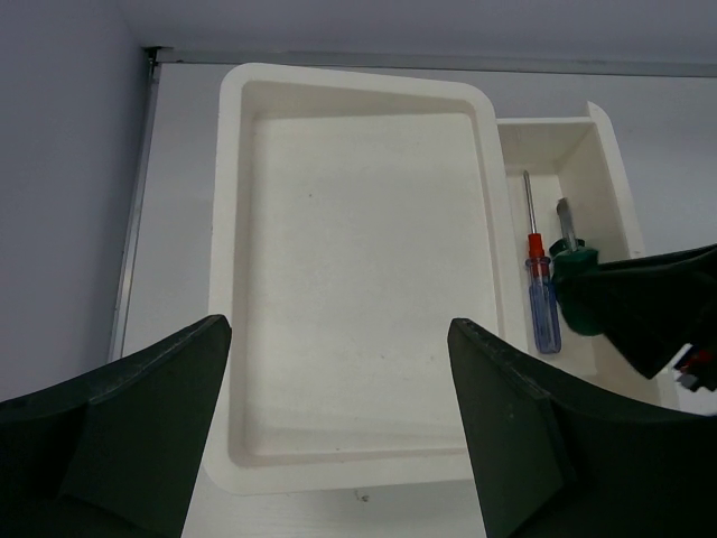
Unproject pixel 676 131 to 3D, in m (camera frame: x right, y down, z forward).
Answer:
(0.453, -0.203, 0.608)

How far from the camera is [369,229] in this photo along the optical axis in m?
0.306

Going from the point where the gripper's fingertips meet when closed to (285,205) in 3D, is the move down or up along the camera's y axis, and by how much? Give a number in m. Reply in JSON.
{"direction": "up", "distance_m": 0.066}

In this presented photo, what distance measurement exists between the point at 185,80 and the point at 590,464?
0.686m

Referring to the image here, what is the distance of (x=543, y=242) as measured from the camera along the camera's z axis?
38.1 cm

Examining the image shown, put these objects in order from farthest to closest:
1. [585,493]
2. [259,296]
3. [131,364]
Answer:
1. [259,296]
2. [131,364]
3. [585,493]

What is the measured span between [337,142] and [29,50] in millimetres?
326

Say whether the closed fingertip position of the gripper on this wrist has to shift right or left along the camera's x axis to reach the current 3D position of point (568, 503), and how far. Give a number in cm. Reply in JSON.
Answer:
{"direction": "right", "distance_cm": 3.9}

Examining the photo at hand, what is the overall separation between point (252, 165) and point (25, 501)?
26.9 centimetres

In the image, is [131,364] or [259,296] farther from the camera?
[259,296]

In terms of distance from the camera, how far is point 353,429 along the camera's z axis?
26.7cm

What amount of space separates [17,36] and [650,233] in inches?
28.86

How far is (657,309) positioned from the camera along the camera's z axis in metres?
0.240

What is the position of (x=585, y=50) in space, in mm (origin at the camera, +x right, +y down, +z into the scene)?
(333, -324, 623)

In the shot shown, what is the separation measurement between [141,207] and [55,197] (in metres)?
0.122

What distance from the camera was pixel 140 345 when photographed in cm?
51.9

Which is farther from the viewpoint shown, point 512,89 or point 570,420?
point 512,89

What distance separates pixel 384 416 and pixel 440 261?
10.9 centimetres

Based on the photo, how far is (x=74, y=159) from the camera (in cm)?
47.7

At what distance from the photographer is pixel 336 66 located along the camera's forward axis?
626 mm

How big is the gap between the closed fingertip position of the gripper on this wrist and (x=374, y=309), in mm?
143

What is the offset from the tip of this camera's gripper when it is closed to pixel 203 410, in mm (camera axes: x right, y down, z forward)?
(-38, 22, -23)

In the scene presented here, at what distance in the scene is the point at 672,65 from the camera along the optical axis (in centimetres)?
63.7

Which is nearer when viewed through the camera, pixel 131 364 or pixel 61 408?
pixel 61 408

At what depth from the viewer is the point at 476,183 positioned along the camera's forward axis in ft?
1.034

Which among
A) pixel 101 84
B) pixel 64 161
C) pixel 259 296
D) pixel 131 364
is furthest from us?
pixel 101 84

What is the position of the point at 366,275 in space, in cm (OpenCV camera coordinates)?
(0.9, -0.1, 29.7)
